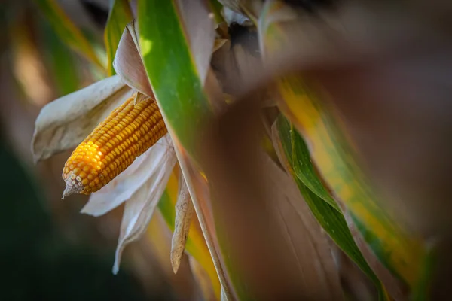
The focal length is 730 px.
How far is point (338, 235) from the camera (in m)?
0.74
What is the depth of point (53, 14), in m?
1.03
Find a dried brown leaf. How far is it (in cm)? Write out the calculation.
Pixel: (181, 225)
Endpoints: (175, 273), (183, 177)
Span in pixels = √((183 − 175)² + (273 − 177)²) = 96 px
Real span ≈ 10.2 cm
Distance from the camera = focal length × real span / span in pixels = 730 × 10.2 / 96 = 77.6 cm
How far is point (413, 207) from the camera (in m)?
0.62
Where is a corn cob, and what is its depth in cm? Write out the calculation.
Pixel: (113, 146)
Endpoints: (62, 194), (157, 107)
Span in pixels = √((157 − 62)² + (194 − 107)²) = 129 px
Real span ≈ 13.3 cm
Distance from the camera = focal length × real span / span in pixels = 730 × 13.3 / 129 = 75.3 cm
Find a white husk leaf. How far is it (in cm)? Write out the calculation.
Pixel: (143, 204)
Endpoints: (113, 272), (173, 148)
Span in pixels = √((173 − 113)² + (272 − 148)²) = 138 px
Real span ≈ 16.0 cm
Distance from the camera = focal length × real span / span in pixels = 730 × 16.0 / 138 = 84.6 cm
